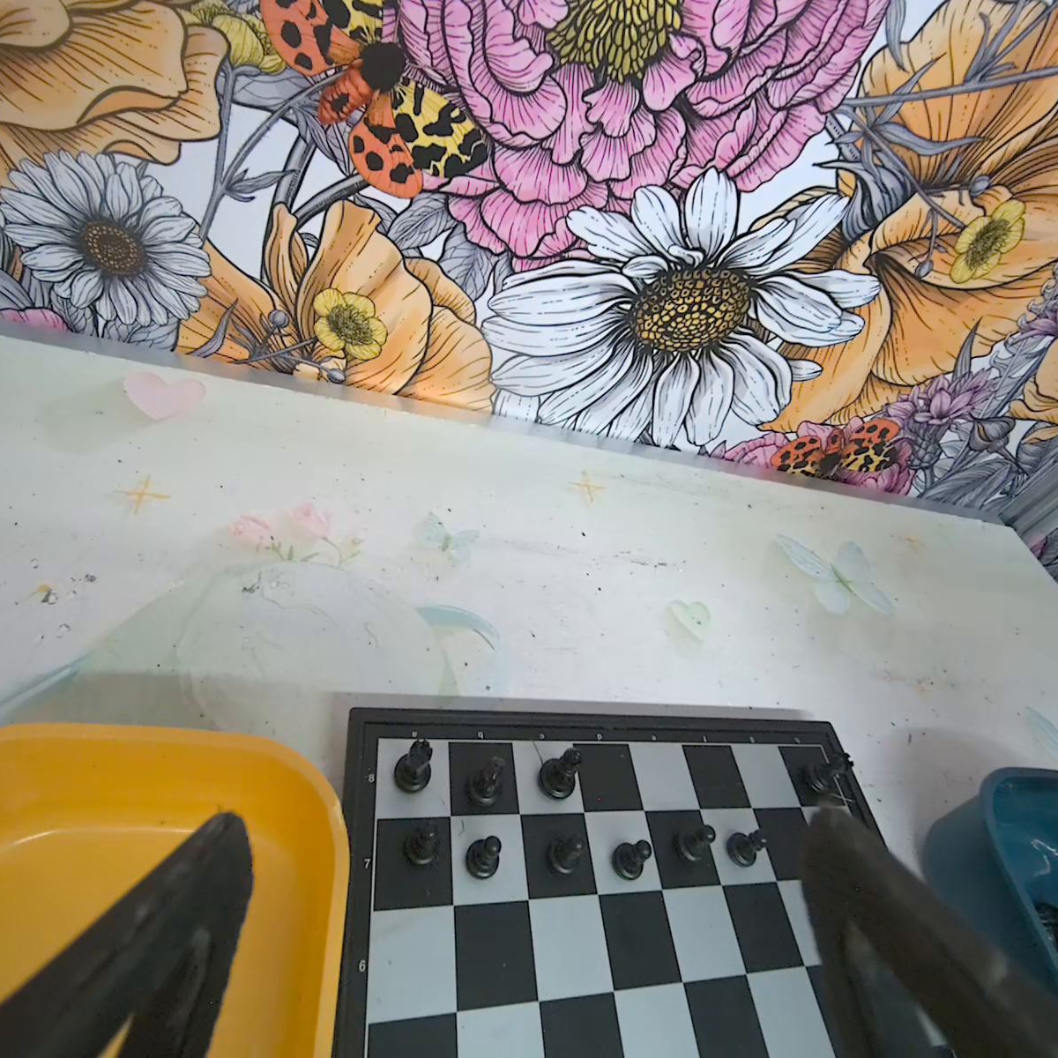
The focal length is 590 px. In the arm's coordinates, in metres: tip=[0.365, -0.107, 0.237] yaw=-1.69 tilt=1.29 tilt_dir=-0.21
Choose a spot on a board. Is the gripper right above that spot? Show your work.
Board: pixel (537, 960)
Where the gripper would land: (354, 1056)
Offset right in the image ≈ 0.071 m
Offset up in the image ≈ 0.031 m
Image right, in the arm's axes = (cos(yaw), sin(yaw)) = (cos(-1.69), sin(-1.69)) = (-0.119, -0.993)
Image up, in the arm's axes = (-sin(yaw), cos(yaw)) = (0.993, -0.119)
Move = offset right · image right + offset up · image up = 0.071 · (-0.119, -0.993) + 0.031 · (0.993, -0.119) = (0.022, -0.074) m
Target = tip + move = (0.365, -0.107) + (0.022, -0.074) = (0.387, -0.181) m
Distance to move = √(0.022² + (-0.074)²) = 0.077 m
Lined up (within 0.02 m)? 0.077 ≥ 0.02, so no
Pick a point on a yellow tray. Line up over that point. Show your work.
Yellow tray: pixel (2, 839)
Where the gripper would land: (354, 1056)
Offset right in the image ≈ -0.154 m
Offset up in the image ≈ 0.057 m
Image right, in the arm's axes = (cos(yaw), sin(yaw)) = (cos(-1.69), sin(-1.69)) = (-0.119, -0.993)
Image up, in the arm's axes = (-sin(yaw), cos(yaw)) = (0.993, -0.119)
Move = offset right · image right + offset up · image up = -0.154 · (-0.119, -0.993) + 0.057 · (0.993, -0.119) = (0.075, 0.146) m
Target = tip + move = (0.365, -0.107) + (0.075, 0.146) = (0.440, 0.039) m
Distance to move = √(0.075² + 0.146²) = 0.164 m
Lined up already (within 0.02 m)? 0.164 ≥ 0.02, so no
